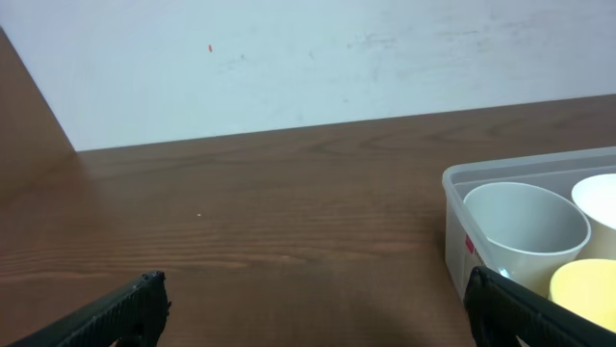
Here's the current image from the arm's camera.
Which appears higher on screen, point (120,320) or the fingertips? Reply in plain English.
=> In the picture, the fingertips appear higher than point (120,320).
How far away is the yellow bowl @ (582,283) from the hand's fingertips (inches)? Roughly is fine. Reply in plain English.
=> The gap is 7 inches.
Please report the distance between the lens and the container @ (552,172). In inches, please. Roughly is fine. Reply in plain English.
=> Roughly 10 inches from the viewpoint.
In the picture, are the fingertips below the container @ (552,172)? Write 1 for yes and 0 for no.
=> 1.
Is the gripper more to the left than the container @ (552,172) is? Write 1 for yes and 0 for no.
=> 1
